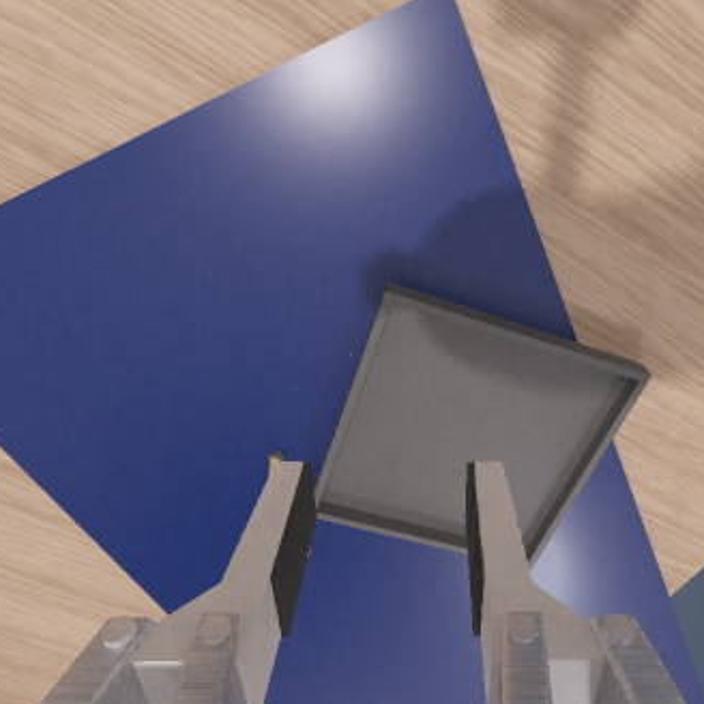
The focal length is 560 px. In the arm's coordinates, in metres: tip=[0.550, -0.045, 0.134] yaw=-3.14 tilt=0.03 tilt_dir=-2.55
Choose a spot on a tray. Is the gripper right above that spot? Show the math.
Tray: pixel (460, 411)
Where the gripper would land: (404, 247)
Error right in the image ≈ 0.031 m
Error up in the image ≈ -0.098 m
Image right, in the arm's axes = (cos(yaw), sin(yaw)) = (cos(-3.14), sin(-3.14)) = (-1.000, -0.002)
Image up, in the arm's axes = (-sin(yaw), cos(yaw)) = (0.002, -1.000)
Move = error right × image right + error up × image up = 0.031 × (-1.000, -0.002) + (-0.098) × (0.002, -1.000) = (-0.031, 0.098) m
Goal = tip + move = (0.550, -0.045) + (-0.031, 0.098) = (0.519, 0.053) m
Length of the move = √((-0.031)² + 0.098²) = 0.103 m
Lined up (within 0.02 m)? 0.103 ≥ 0.02, so no
